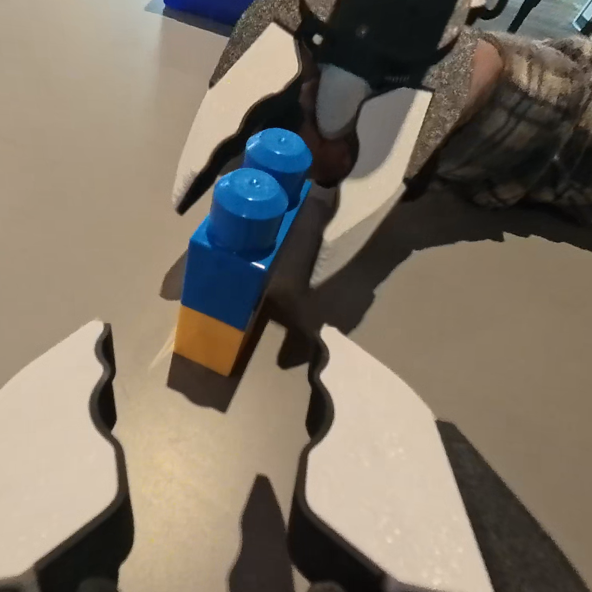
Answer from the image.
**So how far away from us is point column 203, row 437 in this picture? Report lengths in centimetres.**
It's 18.8 centimetres away.

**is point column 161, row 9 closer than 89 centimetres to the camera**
yes

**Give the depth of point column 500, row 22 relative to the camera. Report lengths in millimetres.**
It's about 3487 millimetres away.

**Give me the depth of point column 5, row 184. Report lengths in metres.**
It's 0.252 metres away.

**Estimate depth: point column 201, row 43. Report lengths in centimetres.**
About 44.5 centimetres from the camera.

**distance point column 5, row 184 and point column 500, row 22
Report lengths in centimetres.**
They're about 391.8 centimetres apart.

